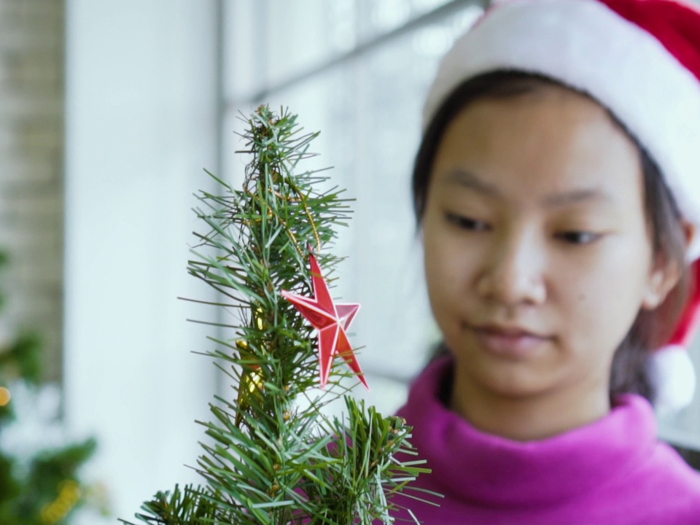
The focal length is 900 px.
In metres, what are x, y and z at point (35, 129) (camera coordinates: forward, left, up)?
(3.10, 1.09, 0.46)

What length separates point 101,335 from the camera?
2.96 metres

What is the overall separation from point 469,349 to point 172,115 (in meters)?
2.49

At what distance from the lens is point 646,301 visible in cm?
78

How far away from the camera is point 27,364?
224 cm

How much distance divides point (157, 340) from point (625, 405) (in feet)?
7.92

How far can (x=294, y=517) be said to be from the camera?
1.07 ft

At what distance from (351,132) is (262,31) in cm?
84

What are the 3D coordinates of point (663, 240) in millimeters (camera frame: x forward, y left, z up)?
(761, -263, 19)

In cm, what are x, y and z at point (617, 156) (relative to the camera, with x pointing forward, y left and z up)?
(71, -21, 8)

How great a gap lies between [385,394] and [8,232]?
62.4 inches

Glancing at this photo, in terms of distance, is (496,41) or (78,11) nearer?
(496,41)

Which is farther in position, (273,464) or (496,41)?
(496,41)

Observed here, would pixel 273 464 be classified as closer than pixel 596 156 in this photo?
Yes

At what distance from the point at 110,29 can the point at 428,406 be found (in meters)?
2.47

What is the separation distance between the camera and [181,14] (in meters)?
3.05

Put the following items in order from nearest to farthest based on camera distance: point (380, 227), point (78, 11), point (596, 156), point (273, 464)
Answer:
point (273, 464) → point (596, 156) → point (380, 227) → point (78, 11)

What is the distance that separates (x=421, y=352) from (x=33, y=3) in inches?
82.3

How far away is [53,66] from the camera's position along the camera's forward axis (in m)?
3.12

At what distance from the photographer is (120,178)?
296 cm

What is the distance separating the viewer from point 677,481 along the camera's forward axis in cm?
76

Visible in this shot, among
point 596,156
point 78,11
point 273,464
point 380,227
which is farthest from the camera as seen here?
point 78,11

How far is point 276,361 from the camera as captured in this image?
0.32m
